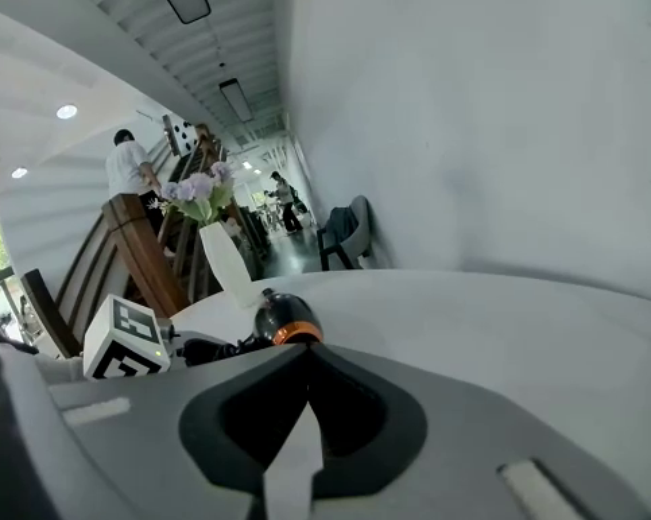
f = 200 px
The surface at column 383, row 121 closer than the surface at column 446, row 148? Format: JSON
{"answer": false}
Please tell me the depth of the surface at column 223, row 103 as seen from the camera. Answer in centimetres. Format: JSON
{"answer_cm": 231.6}
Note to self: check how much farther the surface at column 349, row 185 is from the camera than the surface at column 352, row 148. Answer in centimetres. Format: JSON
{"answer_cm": 31.7}
